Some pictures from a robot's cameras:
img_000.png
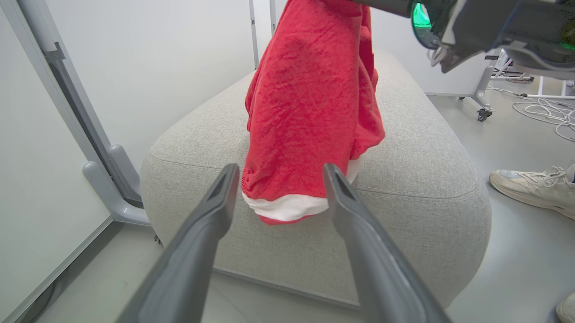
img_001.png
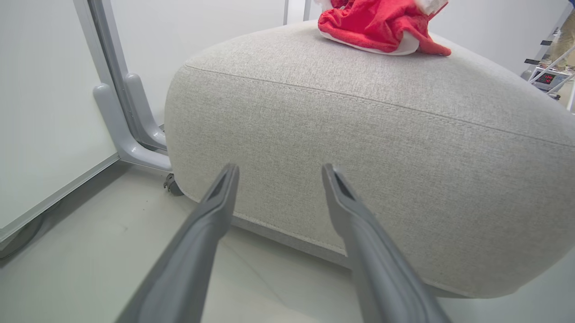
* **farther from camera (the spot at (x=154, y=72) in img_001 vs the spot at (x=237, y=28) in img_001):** The spot at (x=237, y=28) in img_001.
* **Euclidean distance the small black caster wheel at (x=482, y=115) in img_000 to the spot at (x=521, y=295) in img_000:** 100.3cm.
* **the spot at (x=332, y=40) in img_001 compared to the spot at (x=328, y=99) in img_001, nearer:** The spot at (x=328, y=99) in img_001.
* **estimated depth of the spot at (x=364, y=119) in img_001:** 22.6cm.
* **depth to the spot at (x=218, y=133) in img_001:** 28.2cm.
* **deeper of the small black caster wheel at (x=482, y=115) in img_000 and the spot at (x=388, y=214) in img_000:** The small black caster wheel at (x=482, y=115) in img_000.
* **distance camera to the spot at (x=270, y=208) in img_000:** 22.4cm.
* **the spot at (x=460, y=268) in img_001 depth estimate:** 25.2cm.
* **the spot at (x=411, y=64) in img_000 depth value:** 119.7cm.
